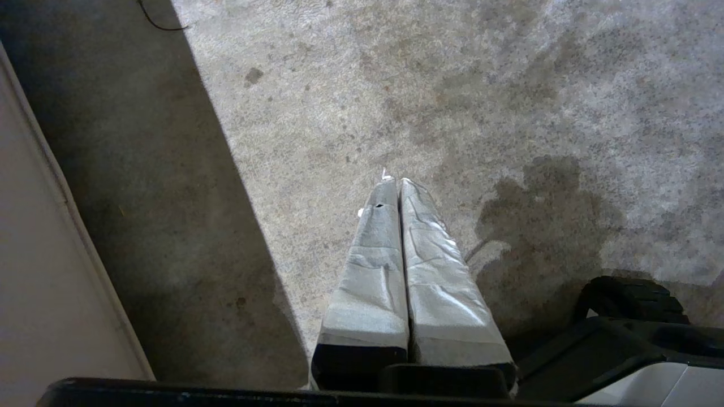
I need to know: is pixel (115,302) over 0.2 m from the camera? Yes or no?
yes
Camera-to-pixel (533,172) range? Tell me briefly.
Pixel (533,172) appears at a camera distance of 0.515 m.
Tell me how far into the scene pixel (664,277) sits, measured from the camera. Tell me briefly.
Pixel (664,277) has a depth from the camera of 0.535 m.
